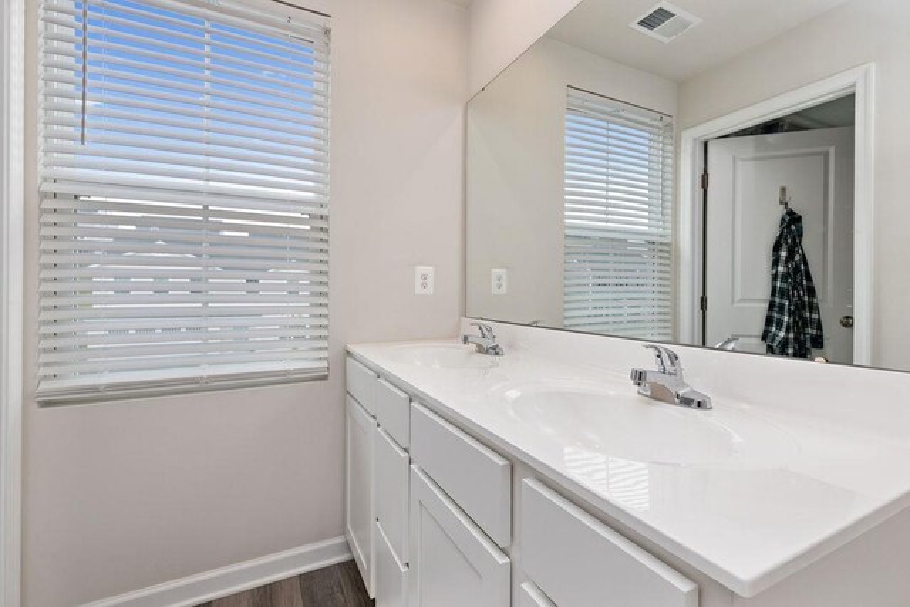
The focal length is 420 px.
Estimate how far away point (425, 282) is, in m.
1.821
